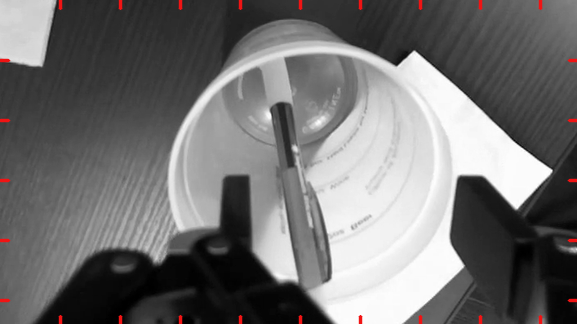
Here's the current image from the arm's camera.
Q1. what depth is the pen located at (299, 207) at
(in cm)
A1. 22.8

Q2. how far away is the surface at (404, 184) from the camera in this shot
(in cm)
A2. 23.8

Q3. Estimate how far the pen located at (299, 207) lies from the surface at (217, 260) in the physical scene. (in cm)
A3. 11.2

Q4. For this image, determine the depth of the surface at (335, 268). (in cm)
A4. 24.0

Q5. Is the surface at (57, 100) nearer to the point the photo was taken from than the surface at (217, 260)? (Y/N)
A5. N

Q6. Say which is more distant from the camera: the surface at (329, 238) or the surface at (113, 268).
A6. surface at (329, 238)

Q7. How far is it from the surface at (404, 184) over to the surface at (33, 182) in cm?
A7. 18.9

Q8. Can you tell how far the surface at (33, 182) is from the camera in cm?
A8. 30.4

